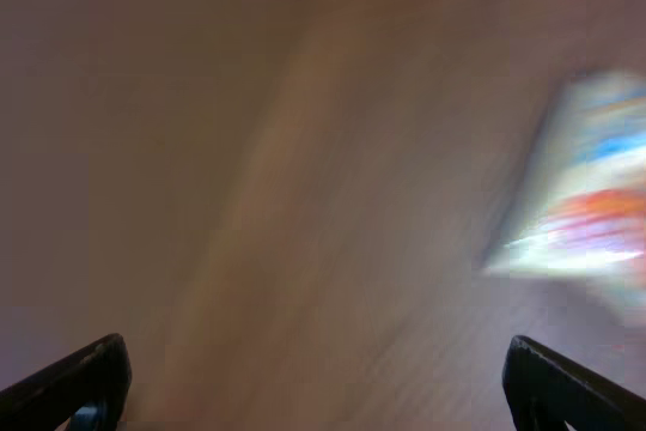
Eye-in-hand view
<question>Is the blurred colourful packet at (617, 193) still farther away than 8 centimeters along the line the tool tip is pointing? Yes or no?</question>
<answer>yes</answer>
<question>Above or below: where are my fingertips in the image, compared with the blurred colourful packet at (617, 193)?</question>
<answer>below</answer>
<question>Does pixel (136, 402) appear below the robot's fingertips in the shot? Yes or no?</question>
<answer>yes</answer>
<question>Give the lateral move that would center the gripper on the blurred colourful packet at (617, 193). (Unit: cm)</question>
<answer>right 18.4 centimeters</answer>
